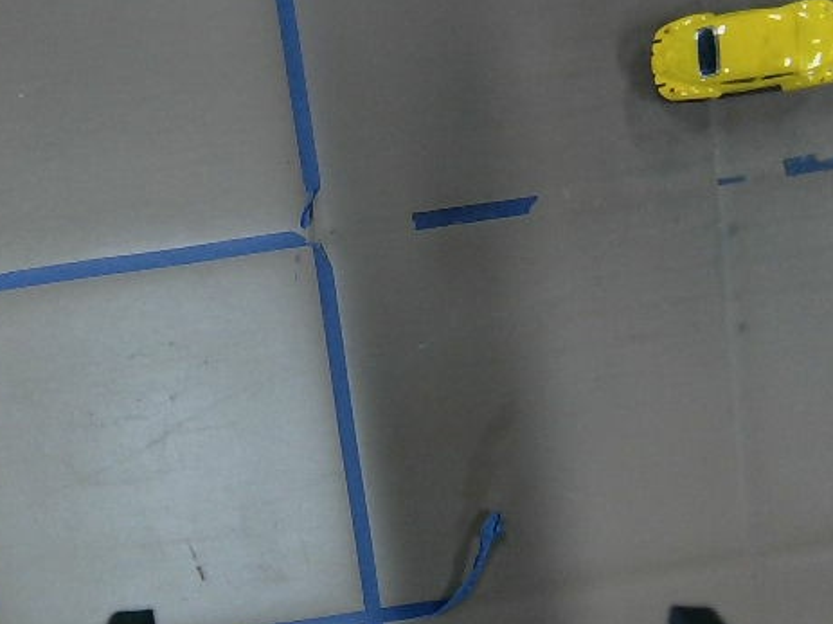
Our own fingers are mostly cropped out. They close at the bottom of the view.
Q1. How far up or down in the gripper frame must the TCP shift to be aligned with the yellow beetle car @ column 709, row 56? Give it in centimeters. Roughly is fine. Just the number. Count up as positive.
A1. 17

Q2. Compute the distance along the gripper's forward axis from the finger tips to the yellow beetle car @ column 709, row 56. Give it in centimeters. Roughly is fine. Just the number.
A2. 31

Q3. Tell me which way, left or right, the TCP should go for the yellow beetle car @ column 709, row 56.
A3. right

